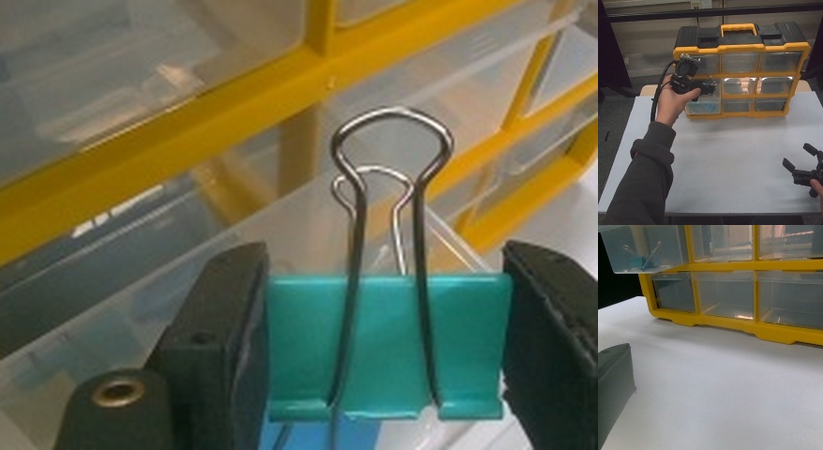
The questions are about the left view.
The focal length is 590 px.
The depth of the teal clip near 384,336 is 8.8 centimeters.
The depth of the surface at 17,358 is 12.0 centimeters.
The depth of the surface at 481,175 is 27.7 centimeters.
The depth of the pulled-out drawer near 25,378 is 12.3 centimeters.
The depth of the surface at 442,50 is 18.1 centimeters.
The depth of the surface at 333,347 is 8.8 centimeters.
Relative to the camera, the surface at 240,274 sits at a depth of 9.0 centimeters.
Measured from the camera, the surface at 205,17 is 12.5 centimeters away.
